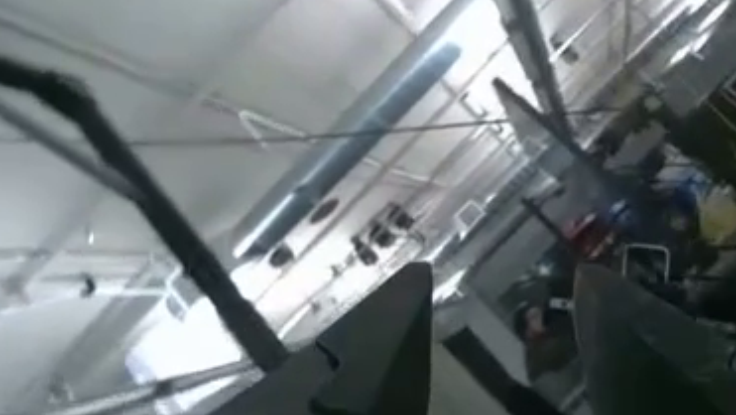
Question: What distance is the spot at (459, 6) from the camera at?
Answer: about 347.2 cm

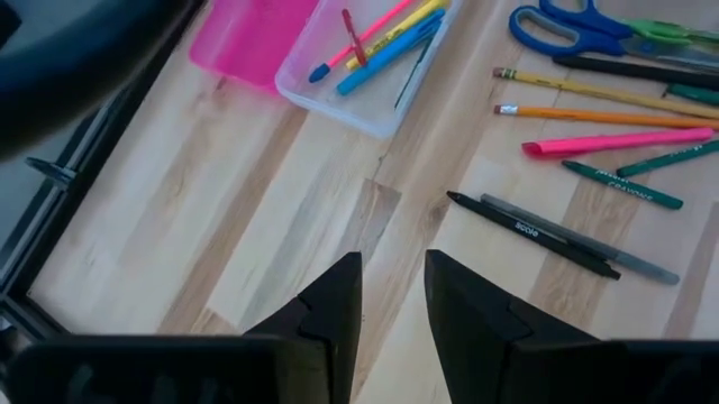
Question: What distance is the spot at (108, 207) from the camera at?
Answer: about 42.7 cm

